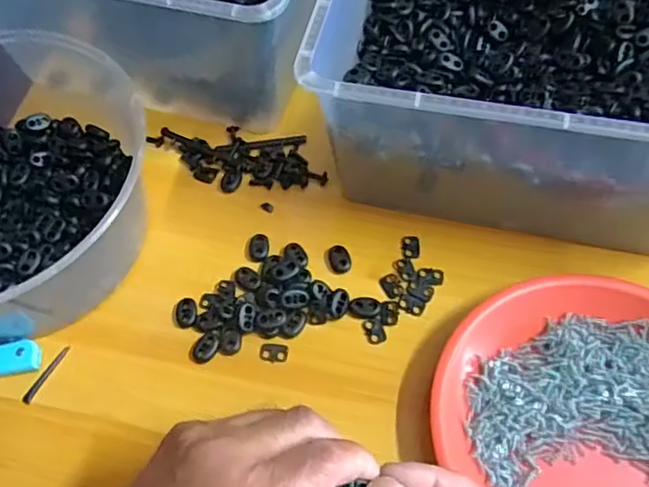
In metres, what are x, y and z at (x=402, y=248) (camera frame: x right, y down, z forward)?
(0.057, 0.004, 0.442)

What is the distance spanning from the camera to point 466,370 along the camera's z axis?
0.38 m

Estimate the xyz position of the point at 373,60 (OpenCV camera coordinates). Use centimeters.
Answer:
(3.7, -14.2, 46.4)

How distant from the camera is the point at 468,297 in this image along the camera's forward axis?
423mm

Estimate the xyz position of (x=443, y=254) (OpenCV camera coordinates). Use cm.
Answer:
(8.6, 0.8, 43.9)

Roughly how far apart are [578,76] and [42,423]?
1.523ft

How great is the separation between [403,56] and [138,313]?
281 mm

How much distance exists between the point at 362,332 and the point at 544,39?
0.968 ft

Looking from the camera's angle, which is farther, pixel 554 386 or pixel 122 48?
pixel 122 48

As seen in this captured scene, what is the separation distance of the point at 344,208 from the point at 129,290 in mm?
172

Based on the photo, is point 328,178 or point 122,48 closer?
point 328,178

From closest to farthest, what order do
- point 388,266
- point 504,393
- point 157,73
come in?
1. point 504,393
2. point 388,266
3. point 157,73

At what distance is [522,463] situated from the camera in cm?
36.3

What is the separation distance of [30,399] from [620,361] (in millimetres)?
385

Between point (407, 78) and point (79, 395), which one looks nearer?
point (79, 395)

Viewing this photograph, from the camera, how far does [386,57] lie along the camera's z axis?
1.537 feet

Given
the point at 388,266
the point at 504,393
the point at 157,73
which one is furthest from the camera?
the point at 157,73

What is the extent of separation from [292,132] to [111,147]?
148 mm

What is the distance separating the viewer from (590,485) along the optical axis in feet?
1.18

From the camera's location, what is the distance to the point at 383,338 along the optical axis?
0.41m

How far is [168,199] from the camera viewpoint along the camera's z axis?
0.47 m

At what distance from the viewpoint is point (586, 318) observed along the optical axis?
0.40 metres

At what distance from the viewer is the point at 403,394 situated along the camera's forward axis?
391mm
